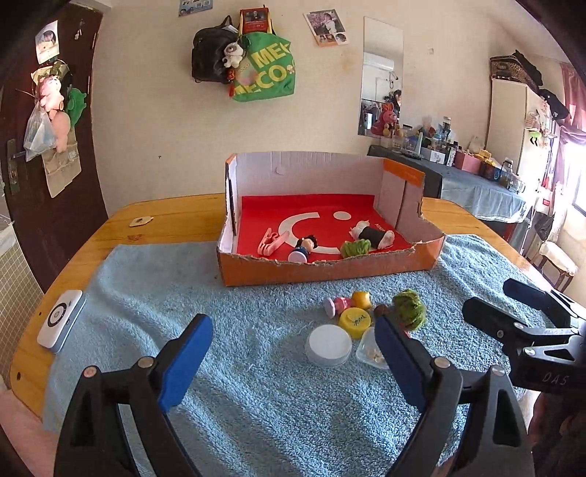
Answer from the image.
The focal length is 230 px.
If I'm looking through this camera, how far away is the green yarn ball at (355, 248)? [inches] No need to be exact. 10 in
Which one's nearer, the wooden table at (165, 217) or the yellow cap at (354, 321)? the yellow cap
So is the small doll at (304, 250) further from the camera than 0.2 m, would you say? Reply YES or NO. YES
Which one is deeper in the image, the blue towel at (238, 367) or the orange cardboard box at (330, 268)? the orange cardboard box
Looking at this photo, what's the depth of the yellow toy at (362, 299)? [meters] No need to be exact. 0.21 m
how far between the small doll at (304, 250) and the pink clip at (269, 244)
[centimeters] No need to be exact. 5 cm
